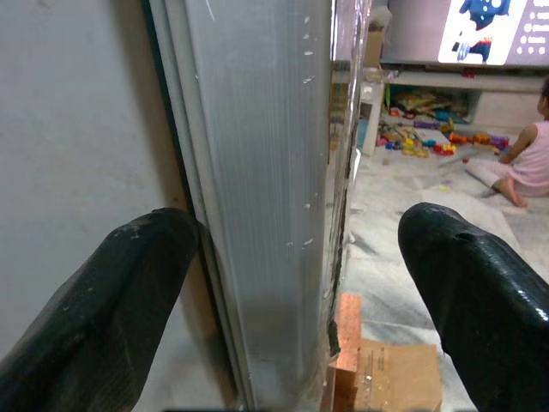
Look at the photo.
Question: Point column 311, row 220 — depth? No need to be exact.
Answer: Approximately 9 cm

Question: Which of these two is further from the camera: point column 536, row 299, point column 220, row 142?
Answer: Point column 220, row 142

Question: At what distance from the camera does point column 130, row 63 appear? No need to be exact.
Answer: Approximately 8 cm

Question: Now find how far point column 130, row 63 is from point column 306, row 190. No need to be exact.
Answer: Approximately 5 cm

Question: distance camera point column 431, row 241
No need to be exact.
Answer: Approximately 8 cm

